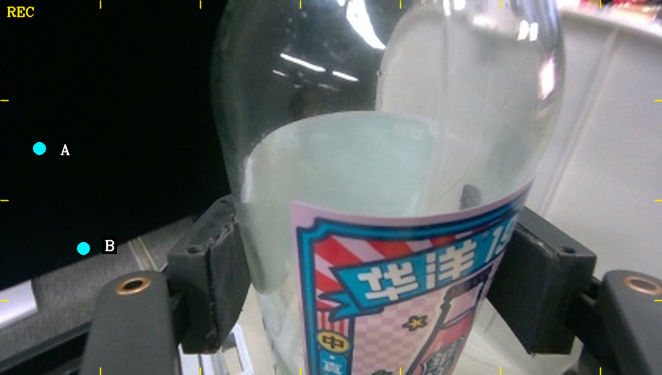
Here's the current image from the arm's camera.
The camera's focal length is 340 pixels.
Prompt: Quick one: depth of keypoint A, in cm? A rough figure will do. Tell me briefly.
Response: Keypoint A sits about 93 centimeters away.

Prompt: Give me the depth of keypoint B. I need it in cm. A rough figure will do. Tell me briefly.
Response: It's about 125 centimeters away.

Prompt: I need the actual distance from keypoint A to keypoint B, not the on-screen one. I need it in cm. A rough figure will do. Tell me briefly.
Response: approx 47 centimeters

